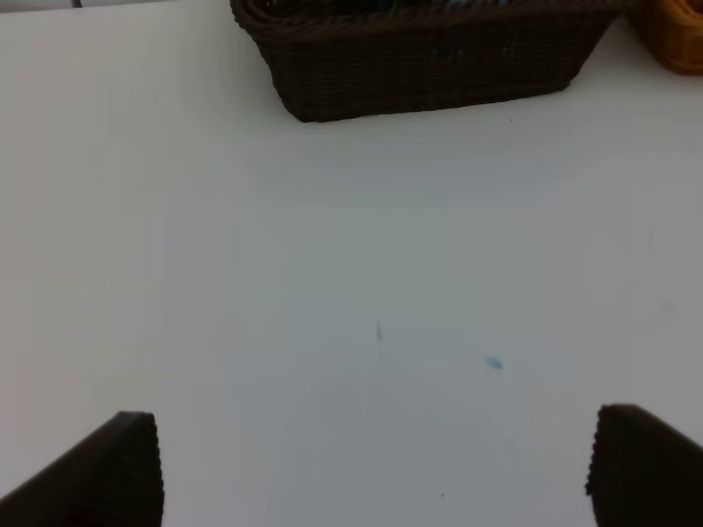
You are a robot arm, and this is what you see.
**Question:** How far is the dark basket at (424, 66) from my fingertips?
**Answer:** 17.0 in

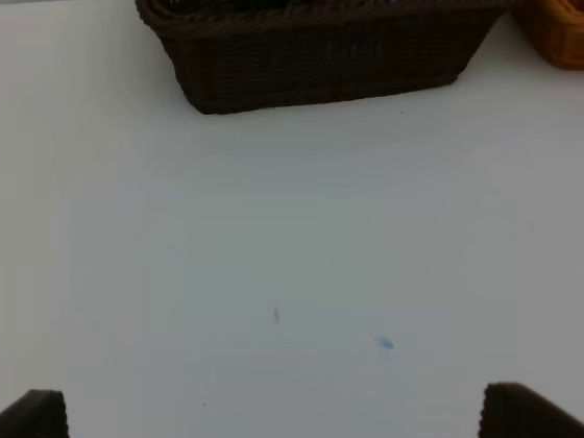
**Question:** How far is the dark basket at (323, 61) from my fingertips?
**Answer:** 17.1 in

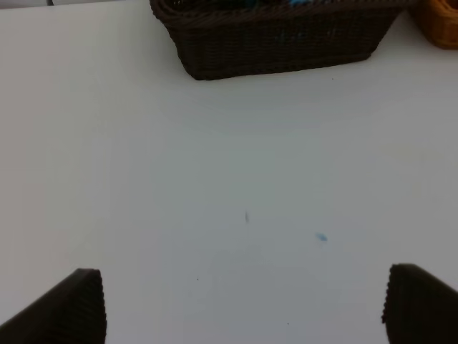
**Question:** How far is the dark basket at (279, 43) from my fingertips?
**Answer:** 17.1 in

